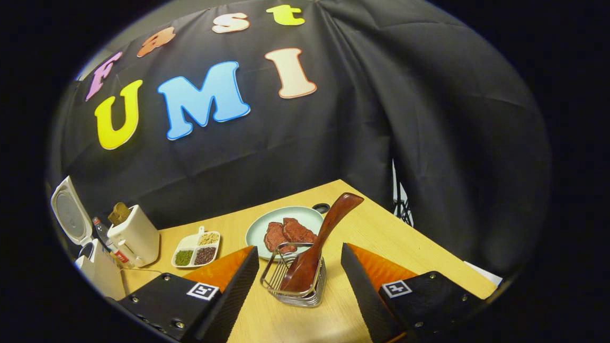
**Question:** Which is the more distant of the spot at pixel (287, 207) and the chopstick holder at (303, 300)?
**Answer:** spot at pixel (287, 207)

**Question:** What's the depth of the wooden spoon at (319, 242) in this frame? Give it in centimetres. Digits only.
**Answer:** 19.1

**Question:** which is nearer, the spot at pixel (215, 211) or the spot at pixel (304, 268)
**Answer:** spot at pixel (304, 268)

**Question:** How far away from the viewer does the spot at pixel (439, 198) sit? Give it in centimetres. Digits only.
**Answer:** 49.7

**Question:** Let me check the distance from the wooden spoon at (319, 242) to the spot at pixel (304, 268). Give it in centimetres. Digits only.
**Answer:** 6.6

